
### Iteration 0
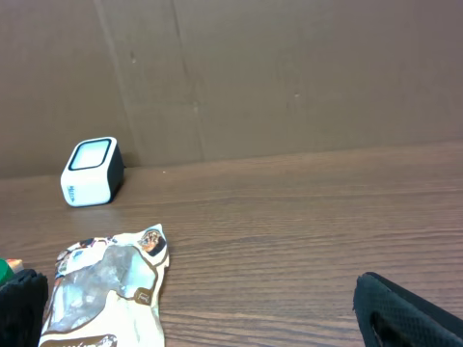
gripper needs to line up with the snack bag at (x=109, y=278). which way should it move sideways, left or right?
left
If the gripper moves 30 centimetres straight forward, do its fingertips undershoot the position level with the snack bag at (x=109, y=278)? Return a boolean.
false

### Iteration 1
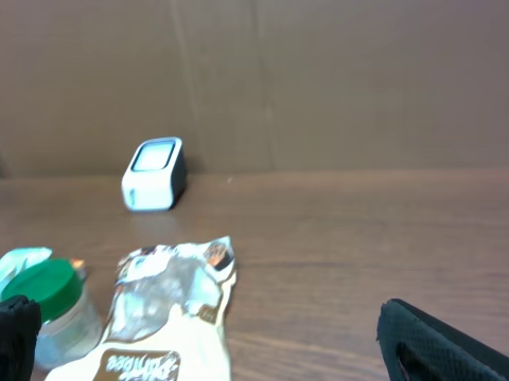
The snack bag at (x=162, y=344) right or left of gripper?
left
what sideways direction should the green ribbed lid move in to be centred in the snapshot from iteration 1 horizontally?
right
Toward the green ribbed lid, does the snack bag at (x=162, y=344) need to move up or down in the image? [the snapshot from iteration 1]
up
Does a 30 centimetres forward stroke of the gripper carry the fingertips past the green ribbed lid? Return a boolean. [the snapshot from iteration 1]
true
